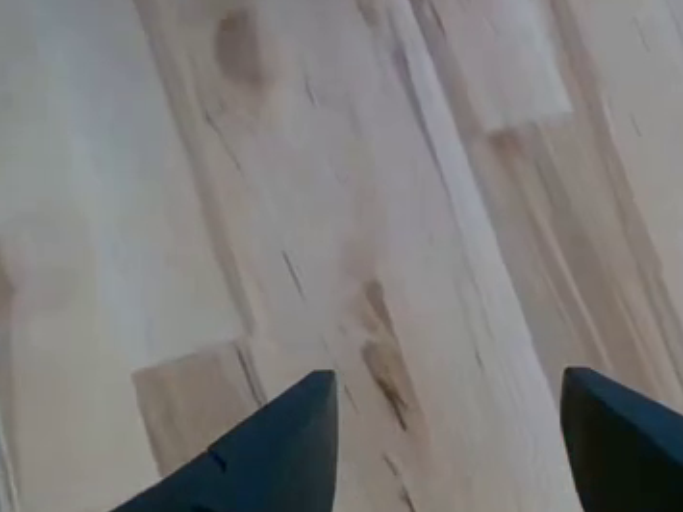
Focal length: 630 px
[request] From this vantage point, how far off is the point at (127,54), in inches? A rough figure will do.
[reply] Roughly 9 in
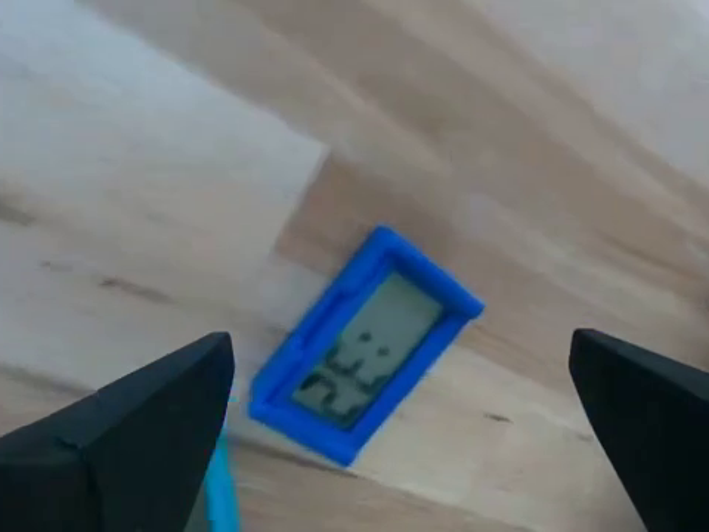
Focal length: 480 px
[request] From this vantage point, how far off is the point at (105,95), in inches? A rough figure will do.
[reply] Roughly 5 in
